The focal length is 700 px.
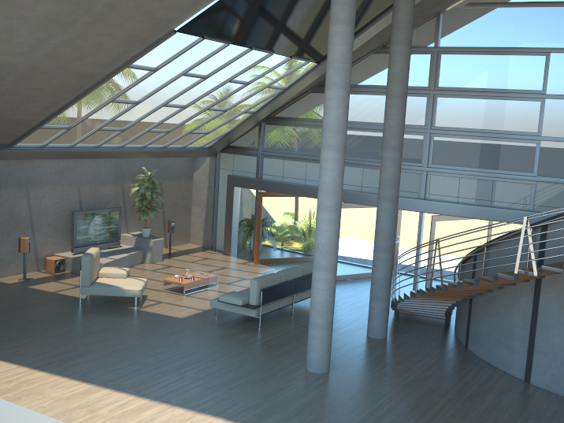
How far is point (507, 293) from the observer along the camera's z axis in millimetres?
11345

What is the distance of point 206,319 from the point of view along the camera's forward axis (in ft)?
44.1

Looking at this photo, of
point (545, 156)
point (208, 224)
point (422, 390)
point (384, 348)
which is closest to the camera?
point (422, 390)

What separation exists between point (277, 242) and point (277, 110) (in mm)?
3559

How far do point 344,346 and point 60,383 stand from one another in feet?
15.8

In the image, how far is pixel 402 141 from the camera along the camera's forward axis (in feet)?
40.9

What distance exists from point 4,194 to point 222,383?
26.3 feet

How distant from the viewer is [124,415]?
8.95m

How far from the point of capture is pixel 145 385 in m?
9.98

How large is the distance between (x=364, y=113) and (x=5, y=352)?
988 cm

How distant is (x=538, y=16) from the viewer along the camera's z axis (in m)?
14.8

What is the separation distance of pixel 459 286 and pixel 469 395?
1.62 m

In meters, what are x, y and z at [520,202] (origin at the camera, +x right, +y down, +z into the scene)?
(5.26, -0.19, 15.28)

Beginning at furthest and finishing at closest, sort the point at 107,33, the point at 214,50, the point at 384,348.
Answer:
1. the point at 214,50
2. the point at 384,348
3. the point at 107,33

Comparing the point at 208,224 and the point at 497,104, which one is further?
the point at 208,224

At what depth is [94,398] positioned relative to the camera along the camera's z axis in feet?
30.9

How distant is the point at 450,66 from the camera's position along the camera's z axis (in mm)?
15778

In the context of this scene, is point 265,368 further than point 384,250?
No

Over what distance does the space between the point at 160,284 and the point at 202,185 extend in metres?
5.50

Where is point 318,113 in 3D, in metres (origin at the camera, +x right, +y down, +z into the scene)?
(0.94, -2.49, 17.85)

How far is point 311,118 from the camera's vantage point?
1800 centimetres

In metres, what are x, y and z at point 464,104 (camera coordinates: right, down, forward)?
(4.12, -2.42, 15.68)

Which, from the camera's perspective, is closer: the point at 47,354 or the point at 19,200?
the point at 47,354
